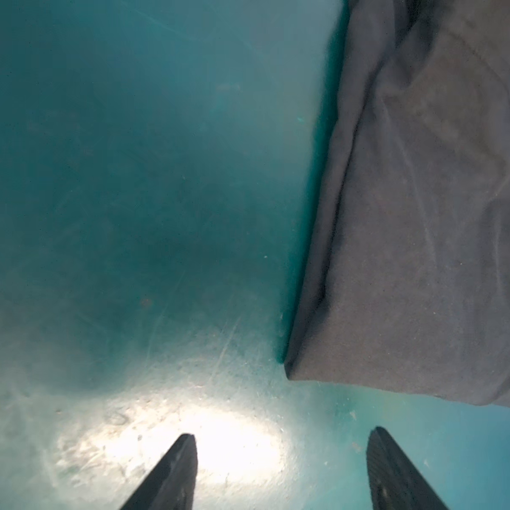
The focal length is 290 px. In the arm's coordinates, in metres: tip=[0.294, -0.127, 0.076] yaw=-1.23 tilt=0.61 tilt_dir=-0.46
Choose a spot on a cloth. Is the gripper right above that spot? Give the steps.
Cloth: pixel (460, 192)
Going straight down, the gripper lands at: (220, 360)
Error right in the image: about 0.157 m
Error up in the image: about 0.092 m
Image right, in the arm's axes = (cos(yaw), sin(yaw)) = (cos(-1.23), sin(-1.23)) = (0.334, -0.942)
Image up, in the arm's axes = (-sin(yaw), cos(yaw)) = (0.942, 0.334)
Move = error right * image right + error up * image up = 0.157 * (0.334, -0.942) + 0.092 * (0.942, 0.334) = (0.139, -0.117) m
Target = tip + move = (0.294, -0.127) + (0.139, -0.117) = (0.433, -0.244) m
Length of the move = sqrt(0.139^2 + (-0.117)^2) = 0.182 m
Lined up (within 0.02 m)? 0.182 >= 0.02, so no
